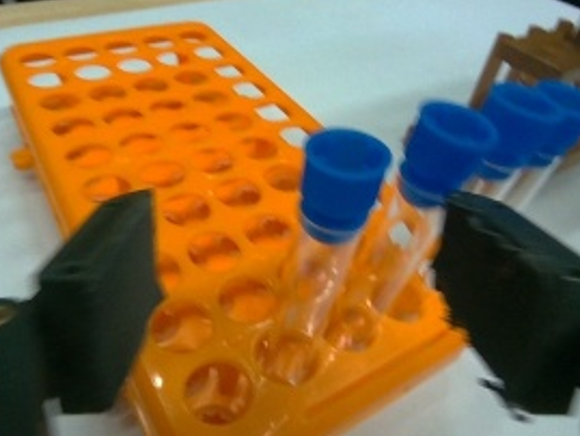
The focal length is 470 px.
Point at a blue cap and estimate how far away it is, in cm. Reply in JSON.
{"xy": [348, 158], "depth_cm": 9.1}
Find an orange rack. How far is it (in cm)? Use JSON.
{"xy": [147, 109], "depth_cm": 22.2}
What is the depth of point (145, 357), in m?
0.131
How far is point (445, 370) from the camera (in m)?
0.192
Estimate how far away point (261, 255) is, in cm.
16.3
